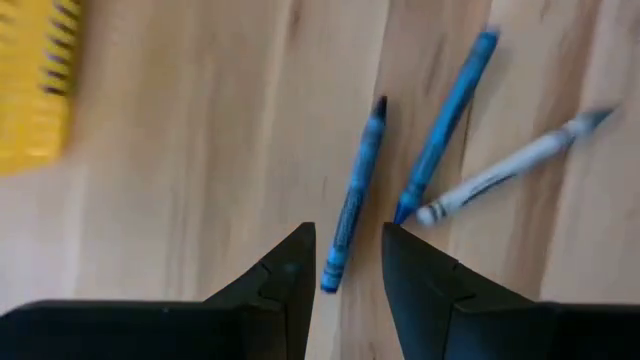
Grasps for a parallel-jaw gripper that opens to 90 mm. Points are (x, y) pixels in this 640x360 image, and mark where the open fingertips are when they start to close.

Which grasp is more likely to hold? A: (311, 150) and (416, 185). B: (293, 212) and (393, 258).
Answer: B

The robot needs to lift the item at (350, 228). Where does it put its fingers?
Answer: [[303, 206], [391, 237]]

